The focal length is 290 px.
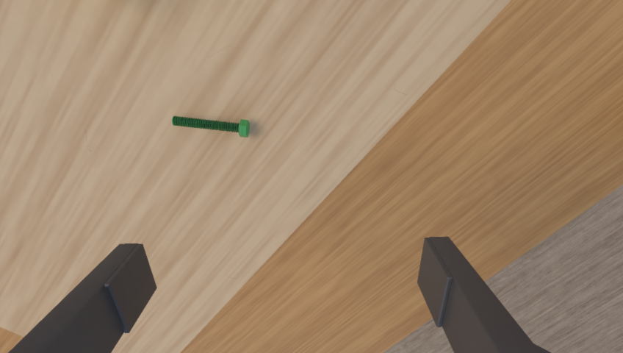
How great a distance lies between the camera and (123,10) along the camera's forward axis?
6.10 inches

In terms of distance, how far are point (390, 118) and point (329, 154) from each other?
43 millimetres

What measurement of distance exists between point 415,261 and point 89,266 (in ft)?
0.795

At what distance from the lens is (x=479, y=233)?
0.703 ft

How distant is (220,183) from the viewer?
7.64 inches

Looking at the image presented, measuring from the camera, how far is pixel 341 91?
0.173m

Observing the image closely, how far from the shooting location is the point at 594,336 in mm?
1465

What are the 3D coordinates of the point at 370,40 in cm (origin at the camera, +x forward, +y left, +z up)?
(16.3, -3.3, 7.6)

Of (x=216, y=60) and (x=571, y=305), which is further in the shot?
(x=571, y=305)

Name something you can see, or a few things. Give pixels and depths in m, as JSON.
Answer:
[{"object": "bolt", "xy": [214, 125], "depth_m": 0.172}]

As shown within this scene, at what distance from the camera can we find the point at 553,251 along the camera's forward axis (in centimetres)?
125.9

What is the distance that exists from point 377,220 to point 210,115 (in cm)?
13.1

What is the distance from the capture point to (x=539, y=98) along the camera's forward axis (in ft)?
0.584

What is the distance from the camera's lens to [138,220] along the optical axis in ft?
0.667

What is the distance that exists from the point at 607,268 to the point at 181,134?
183.5 cm

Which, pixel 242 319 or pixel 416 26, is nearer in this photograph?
pixel 416 26

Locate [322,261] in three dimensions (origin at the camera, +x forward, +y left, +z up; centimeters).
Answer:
(22.1, -0.9, -6.4)

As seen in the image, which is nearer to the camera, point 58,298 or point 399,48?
point 399,48
